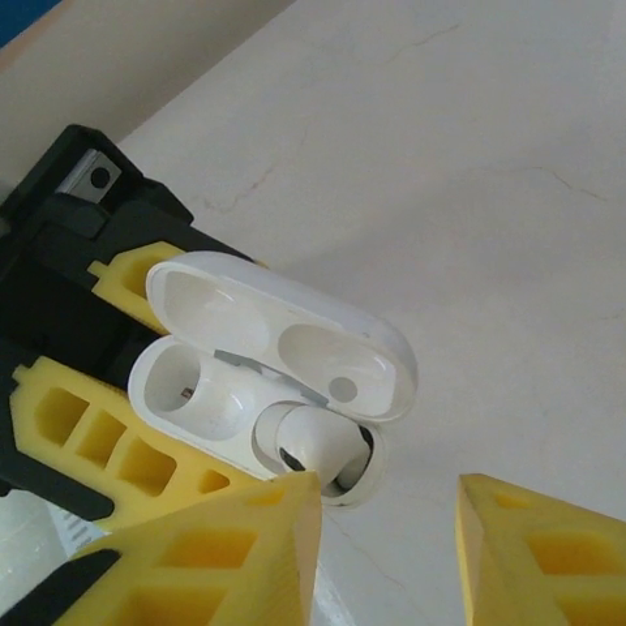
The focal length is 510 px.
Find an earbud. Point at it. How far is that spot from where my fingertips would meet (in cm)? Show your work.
Where the fingertips would meet: pixel (388, 496), depth: about 9.4 cm
Earbud: pixel (307, 437), depth: about 9.8 cm
Forward = object depth - fingertip depth = 9.8 - 9.4 = 0.4 cm
Right of the fingertips: about -1.5 cm
Down from the fingertips: about -1.0 cm
Total distance = sqrt(forward^2 + right^2 + down^2) = sqrt(0.4^2 + (-1.5)^2 + (-1.0)^2) = 1.8 cm
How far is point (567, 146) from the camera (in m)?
0.473
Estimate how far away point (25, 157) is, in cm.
62.8
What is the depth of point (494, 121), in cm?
50.2
